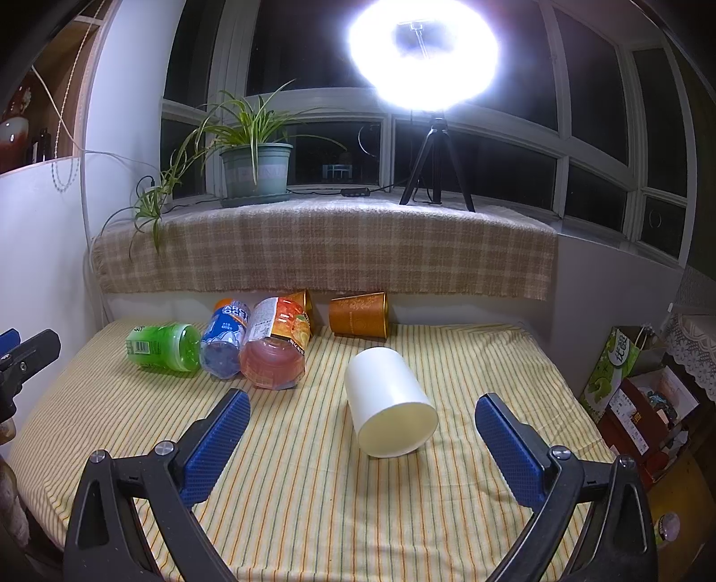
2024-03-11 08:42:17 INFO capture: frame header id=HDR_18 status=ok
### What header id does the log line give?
HDR_18

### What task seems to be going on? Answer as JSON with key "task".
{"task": "using a gripper to pick up or arrange items on a table"}

### please estimate depth for the plaid-covered sill at <322, 243>
No need to be exact. Say it as you would aloud.
Three hundred ninety-eight millimetres

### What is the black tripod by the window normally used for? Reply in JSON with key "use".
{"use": "holding up a light or camera"}

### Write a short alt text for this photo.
A robot gripper faces bottles and containers lying on a striped cloth beside a window at night.

### Pixel <375, 504> closer than 130 millimetres to the lens?
No

